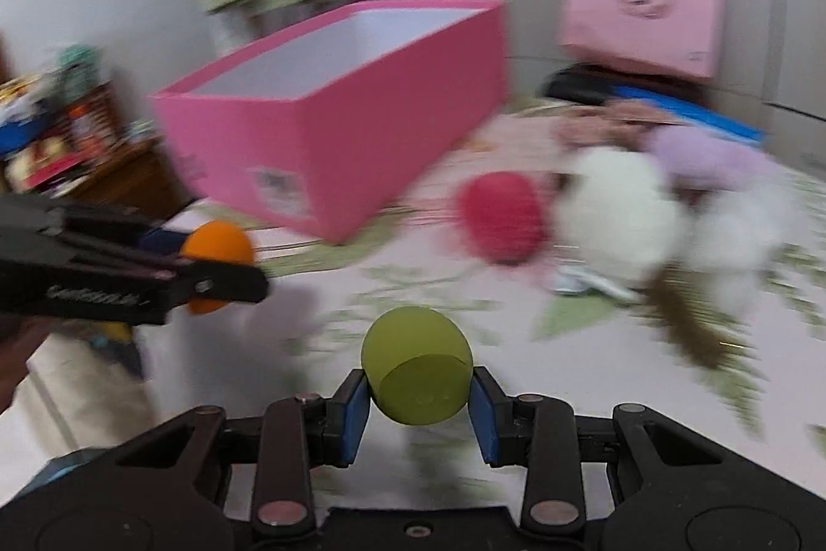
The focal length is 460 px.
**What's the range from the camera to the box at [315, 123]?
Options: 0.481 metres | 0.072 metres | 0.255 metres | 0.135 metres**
0.255 metres

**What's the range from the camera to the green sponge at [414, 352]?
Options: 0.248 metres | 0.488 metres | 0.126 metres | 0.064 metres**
0.126 metres

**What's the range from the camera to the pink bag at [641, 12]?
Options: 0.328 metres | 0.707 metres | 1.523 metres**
0.707 metres

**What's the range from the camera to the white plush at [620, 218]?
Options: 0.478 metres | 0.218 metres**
0.218 metres

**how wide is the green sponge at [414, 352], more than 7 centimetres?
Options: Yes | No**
No

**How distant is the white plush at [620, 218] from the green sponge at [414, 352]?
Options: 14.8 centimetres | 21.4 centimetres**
14.8 centimetres

